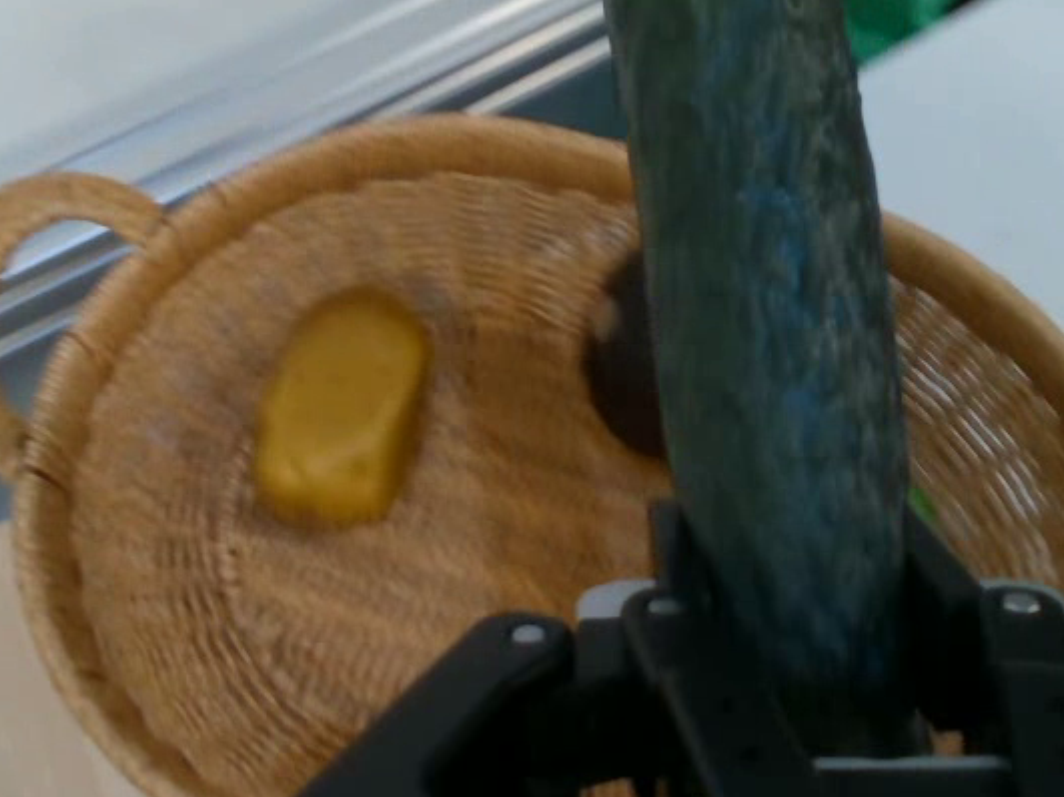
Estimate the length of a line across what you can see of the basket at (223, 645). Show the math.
Physical size ≈ 19.8 cm
Edges: (15, 526), (609, 434)
Apparent size = √((609 - 15)² + (526 - 434)²) = 601 px
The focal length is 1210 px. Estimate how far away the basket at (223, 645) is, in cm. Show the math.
Depth = focal length · physical size / apparent size = 1210 · 19.8 / 601 = 39.9 cm
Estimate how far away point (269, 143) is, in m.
0.57
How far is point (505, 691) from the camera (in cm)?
12.3
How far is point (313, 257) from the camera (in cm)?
45.2
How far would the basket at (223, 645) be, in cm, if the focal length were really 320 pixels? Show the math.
Depth = focal length · physical size / apparent size = 320 · 19.8 / 601 = 10.5 cm
